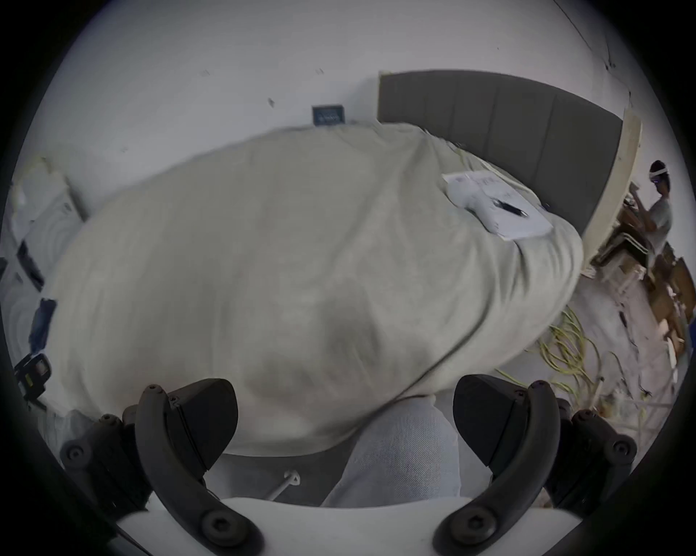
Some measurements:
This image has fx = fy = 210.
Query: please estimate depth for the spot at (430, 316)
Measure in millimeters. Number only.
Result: 186
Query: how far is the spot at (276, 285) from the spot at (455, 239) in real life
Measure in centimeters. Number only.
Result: 23.8
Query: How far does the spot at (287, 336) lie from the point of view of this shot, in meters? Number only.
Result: 0.175
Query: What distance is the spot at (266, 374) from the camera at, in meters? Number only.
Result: 0.153
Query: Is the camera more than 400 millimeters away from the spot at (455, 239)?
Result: no
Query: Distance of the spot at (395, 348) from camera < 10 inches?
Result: yes
